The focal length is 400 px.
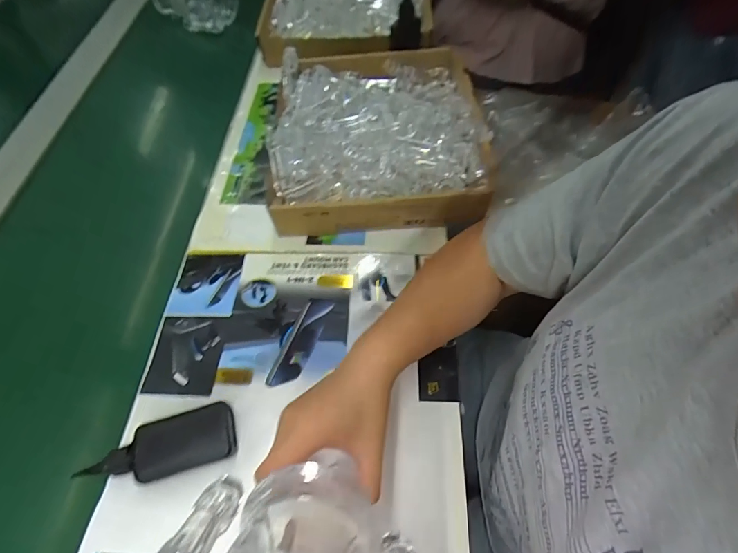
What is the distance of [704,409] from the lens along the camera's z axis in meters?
0.208

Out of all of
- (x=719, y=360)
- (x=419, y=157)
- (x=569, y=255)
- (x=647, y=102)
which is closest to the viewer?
(x=719, y=360)

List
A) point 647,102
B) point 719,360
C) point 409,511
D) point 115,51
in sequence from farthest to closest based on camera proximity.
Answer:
1. point 115,51
2. point 647,102
3. point 409,511
4. point 719,360

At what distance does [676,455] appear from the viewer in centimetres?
21.6

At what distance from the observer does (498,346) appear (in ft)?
1.945

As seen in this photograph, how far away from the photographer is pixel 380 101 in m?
0.569

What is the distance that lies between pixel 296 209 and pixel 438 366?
0.243 metres

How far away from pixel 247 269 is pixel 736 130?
1.505 feet

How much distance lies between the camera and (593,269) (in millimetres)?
300

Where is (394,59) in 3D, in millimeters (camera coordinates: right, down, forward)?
(40, -346, 635)

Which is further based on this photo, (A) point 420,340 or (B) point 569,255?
(A) point 420,340

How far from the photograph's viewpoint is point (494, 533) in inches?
15.89

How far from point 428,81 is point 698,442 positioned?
1.788 feet

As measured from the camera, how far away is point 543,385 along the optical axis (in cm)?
31.9

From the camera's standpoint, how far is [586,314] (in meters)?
0.302

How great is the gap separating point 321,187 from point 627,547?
1.500 ft

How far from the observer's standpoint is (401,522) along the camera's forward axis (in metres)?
0.353

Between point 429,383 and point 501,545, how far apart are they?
0.172 meters

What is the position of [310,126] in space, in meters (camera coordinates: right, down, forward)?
(-0.077, -0.195, 0.519)

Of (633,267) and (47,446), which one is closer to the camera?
(633,267)

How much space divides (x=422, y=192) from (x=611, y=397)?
0.312 m

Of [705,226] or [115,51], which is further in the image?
[115,51]

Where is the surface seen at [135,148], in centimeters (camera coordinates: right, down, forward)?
(-69.8, -38.3, 118.9)
